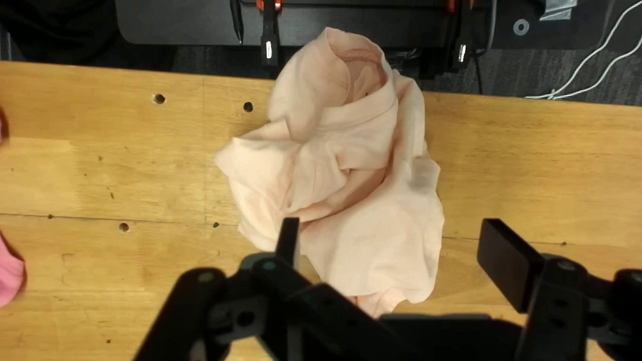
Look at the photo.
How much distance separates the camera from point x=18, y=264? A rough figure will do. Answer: 37 cm
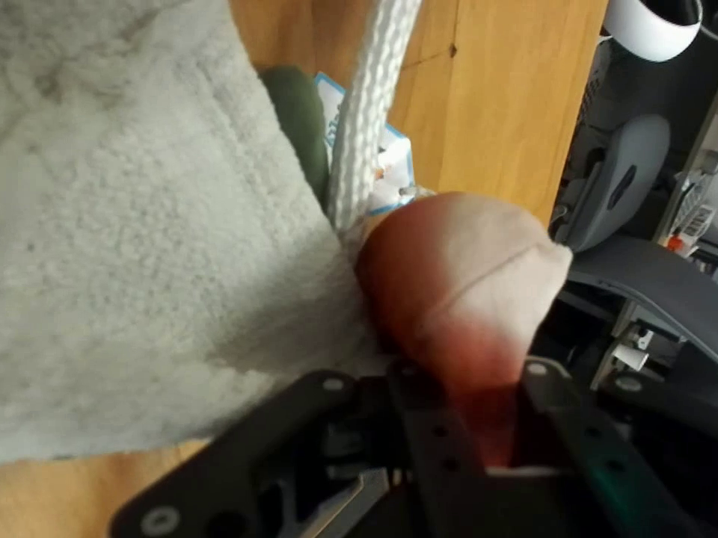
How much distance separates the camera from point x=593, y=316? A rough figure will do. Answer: 251 cm
